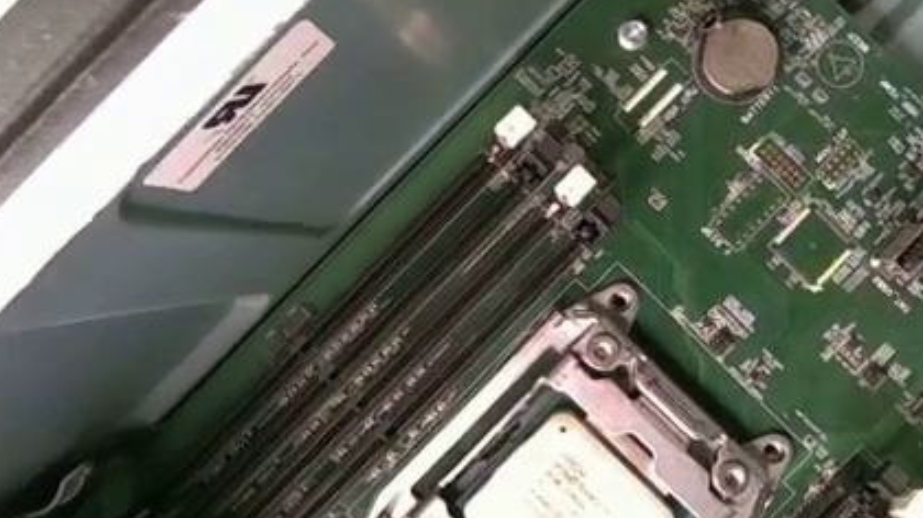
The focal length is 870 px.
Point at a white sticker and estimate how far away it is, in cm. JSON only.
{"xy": [302, 47], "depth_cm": 11.8}
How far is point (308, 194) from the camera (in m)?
0.178
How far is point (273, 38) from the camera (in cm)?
8.2
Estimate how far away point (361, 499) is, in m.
0.226
